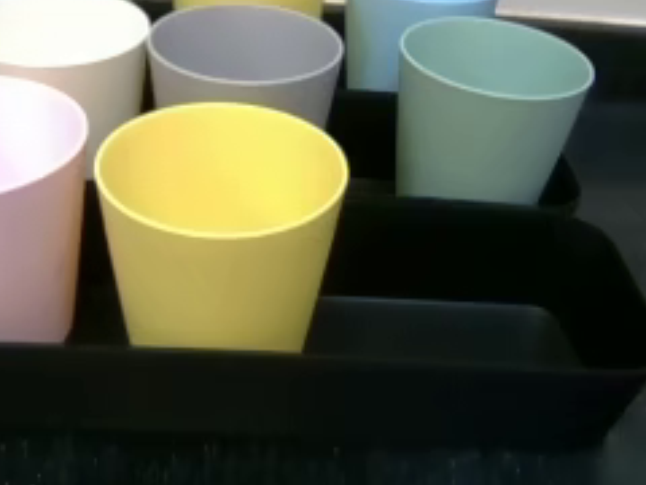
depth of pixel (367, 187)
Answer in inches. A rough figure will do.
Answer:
16
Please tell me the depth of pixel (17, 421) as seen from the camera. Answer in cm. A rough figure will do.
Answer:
28
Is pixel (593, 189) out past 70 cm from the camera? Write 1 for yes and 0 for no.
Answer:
0
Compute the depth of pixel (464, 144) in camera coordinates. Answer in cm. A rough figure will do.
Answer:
35
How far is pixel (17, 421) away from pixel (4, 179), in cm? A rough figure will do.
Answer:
8
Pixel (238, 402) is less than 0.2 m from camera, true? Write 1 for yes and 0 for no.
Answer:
0
